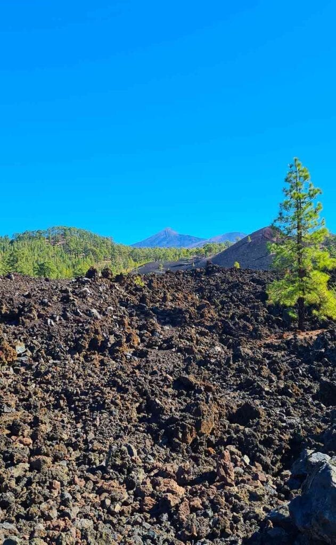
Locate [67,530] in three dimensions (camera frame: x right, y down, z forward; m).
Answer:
(-1.45, 3.72, 5.30)

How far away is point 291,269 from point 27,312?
12.3 m

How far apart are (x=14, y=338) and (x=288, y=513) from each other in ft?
32.1

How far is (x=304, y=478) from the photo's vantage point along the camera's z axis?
6.67 metres

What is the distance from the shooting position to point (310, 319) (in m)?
19.3

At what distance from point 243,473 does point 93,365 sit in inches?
239

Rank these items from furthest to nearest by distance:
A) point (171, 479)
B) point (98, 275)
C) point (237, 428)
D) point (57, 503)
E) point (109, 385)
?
point (98, 275) → point (109, 385) → point (237, 428) → point (171, 479) → point (57, 503)

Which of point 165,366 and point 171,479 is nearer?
point 171,479

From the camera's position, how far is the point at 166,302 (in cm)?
1994

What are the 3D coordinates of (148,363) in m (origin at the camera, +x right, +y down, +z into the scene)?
(-0.67, 3.11, 12.63)

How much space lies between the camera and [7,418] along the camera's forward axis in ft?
27.3

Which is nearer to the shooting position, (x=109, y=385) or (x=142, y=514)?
(x=142, y=514)

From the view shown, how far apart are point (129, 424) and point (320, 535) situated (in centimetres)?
516

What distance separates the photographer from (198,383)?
430 inches

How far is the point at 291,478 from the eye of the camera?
264 inches

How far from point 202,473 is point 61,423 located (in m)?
3.42

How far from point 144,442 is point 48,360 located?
474 centimetres

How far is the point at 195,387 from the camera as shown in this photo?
426 inches

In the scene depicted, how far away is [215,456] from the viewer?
26.2 ft

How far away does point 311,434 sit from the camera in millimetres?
8477

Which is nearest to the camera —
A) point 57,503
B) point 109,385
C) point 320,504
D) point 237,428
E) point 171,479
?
point 320,504

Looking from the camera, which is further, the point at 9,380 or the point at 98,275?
the point at 98,275

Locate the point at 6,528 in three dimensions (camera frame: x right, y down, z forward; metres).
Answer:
(-2.31, 3.65, 5.26)
